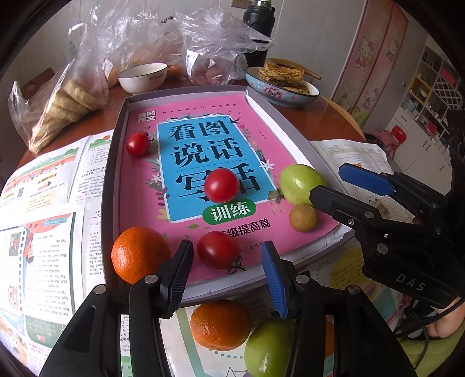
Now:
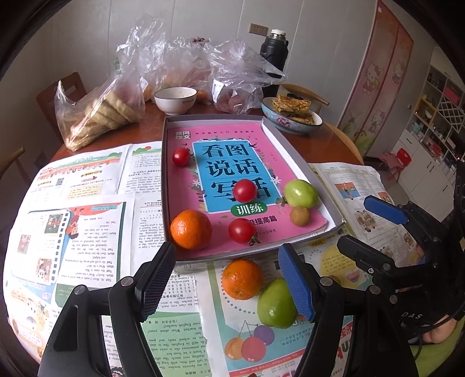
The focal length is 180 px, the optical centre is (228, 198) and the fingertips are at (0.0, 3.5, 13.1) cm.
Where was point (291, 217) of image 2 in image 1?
[291, 220]
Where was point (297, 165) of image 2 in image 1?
[295, 143]
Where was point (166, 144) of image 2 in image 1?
[125, 130]
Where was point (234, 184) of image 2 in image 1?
[207, 175]
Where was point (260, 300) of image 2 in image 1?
[249, 348]
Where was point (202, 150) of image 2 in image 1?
[168, 133]
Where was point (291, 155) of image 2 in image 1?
[286, 131]
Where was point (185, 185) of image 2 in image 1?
[141, 183]
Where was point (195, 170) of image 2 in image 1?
[156, 160]
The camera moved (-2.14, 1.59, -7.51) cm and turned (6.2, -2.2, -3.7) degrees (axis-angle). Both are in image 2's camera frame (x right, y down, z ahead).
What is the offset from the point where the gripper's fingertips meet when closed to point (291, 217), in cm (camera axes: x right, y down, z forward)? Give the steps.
In image 1: (291, 220)
Lens distortion: small
With the camera's turn undone = (291, 220) rotated by (-6.2, 2.2, 3.7) degrees = (298, 245)
Disparity in y = 245 - 217 = 28 px
Pixels from centre = 245 - 198 = 47 px
Depth = (focal length * move down - pixels from centre * move ahead) / disparity = (180 * 1.59 - 47 * (-7.51)) / 28 = (286.2 - (-352.97)) / 28 = 639.17 / 28 = 22.8 cm
Right of the camera: about 8.4 cm
Down from the camera: about 2.5 cm
Offset = (right, down, depth) - fingertips = (8.4, 2.5, 22.8) - (0.0, 3.5, 13.1) = (8.4, -1.0, 9.7) cm
Between the fingers? no
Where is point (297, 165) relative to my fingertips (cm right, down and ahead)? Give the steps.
In image 1: (295, 143)
Lens distortion: small
With the camera's turn undone = (295, 143) rotated by (-6.2, 2.2, 3.7) degrees = (304, 168)
Disparity in x = 304 - 297 = 7 px, too small to triangulate
Depth by eye: about 29.9 cm
Right of the camera: about 12.2 cm
Down from the camera: about -5.9 cm
Offset = (right, down, depth) - fingertips = (12.2, -5.9, 29.9) - (0.0, 3.5, 13.1) = (12.2, -9.4, 16.8) cm
Between the fingers? no
